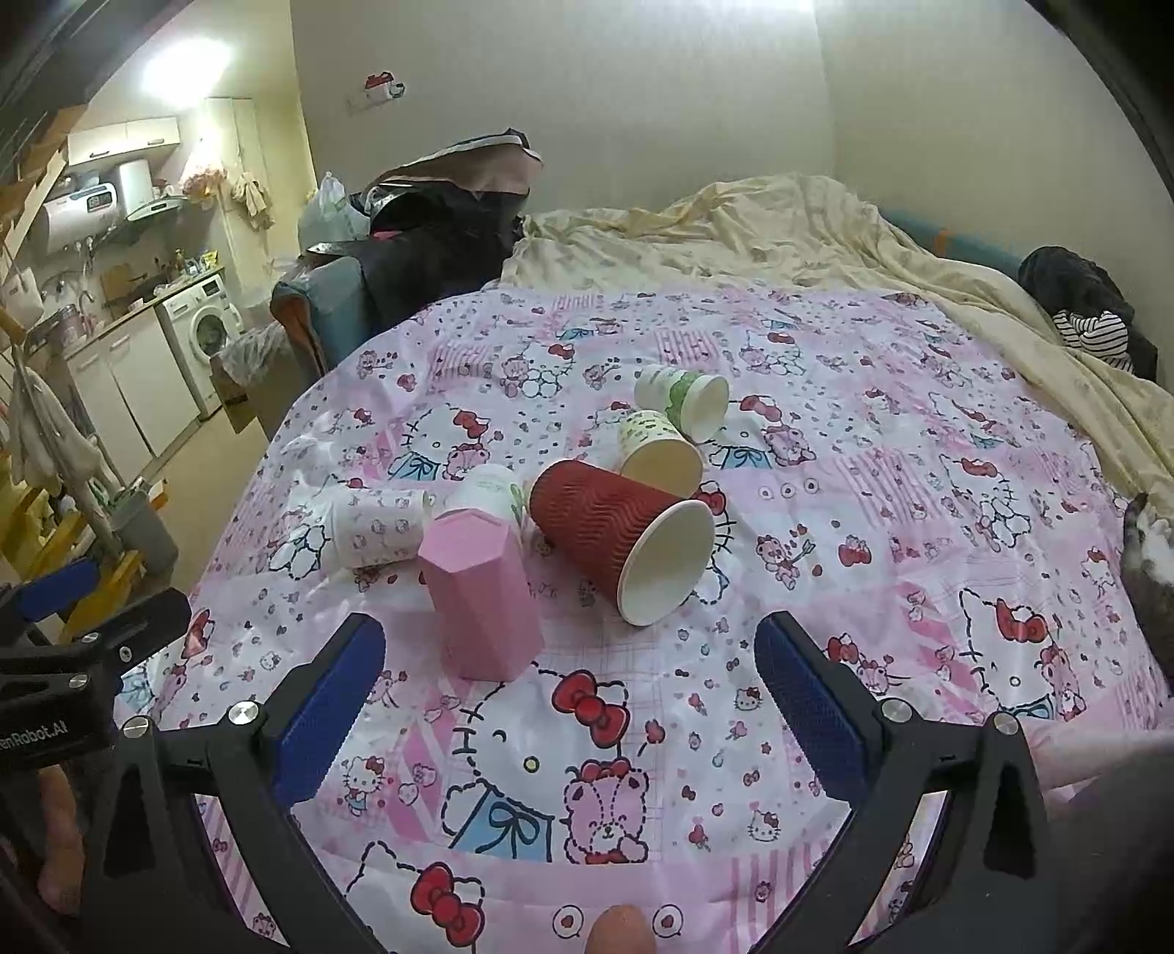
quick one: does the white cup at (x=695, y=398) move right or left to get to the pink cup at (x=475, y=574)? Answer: left
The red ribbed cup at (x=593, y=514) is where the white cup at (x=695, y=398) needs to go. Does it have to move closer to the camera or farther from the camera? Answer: closer
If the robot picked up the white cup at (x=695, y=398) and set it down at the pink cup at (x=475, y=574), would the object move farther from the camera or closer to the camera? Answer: closer
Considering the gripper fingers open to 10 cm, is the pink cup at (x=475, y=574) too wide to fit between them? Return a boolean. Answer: False
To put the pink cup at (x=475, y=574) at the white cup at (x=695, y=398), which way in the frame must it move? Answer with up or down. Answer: up
